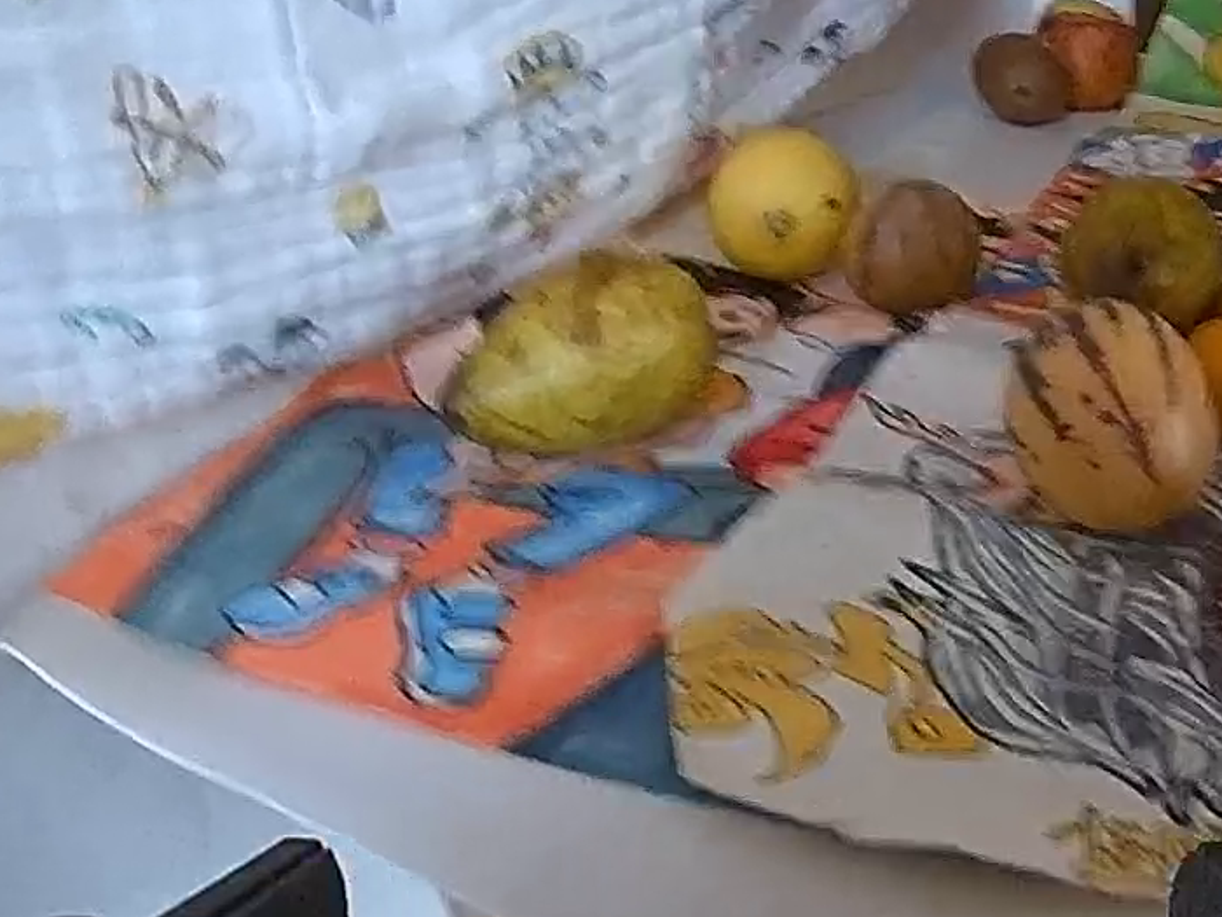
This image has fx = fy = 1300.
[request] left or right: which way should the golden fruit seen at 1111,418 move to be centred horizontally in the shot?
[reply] Left.
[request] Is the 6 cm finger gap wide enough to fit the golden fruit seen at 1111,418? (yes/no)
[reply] Yes.
